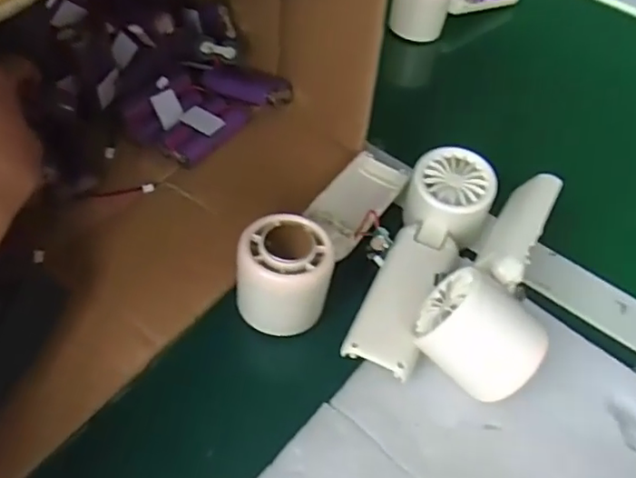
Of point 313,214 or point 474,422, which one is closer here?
point 474,422

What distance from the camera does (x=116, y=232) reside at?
15.74 inches

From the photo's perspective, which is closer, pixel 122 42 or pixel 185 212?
pixel 185 212

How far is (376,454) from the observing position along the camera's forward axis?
1.047 ft

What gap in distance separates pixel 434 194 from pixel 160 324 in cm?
19.2

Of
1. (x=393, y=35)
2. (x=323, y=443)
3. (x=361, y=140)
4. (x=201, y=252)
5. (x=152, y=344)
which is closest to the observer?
(x=323, y=443)

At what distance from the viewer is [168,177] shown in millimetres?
444

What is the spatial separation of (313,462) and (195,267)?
0.148m

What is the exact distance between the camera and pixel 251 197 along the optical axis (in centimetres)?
43.3

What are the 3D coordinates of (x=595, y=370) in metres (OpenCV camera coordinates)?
(0.169, 0.080, 0.360)

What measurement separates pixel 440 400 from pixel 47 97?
1.071ft

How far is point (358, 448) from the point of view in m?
0.320

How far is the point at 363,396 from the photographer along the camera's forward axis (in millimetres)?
339

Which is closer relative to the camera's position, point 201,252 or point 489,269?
point 489,269

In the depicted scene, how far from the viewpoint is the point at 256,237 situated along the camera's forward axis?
35.2cm

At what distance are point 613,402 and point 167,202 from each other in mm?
317

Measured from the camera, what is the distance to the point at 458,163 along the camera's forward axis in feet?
1.320

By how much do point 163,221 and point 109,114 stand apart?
111 mm

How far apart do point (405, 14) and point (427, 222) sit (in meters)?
0.288

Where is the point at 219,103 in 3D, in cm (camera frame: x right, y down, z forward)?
(-7.8, -10.7, 47.4)

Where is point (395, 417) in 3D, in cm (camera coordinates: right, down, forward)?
(4.3, 10.0, 33.3)

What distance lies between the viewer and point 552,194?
388mm

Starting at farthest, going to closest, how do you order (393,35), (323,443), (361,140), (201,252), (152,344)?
(393,35), (361,140), (201,252), (152,344), (323,443)
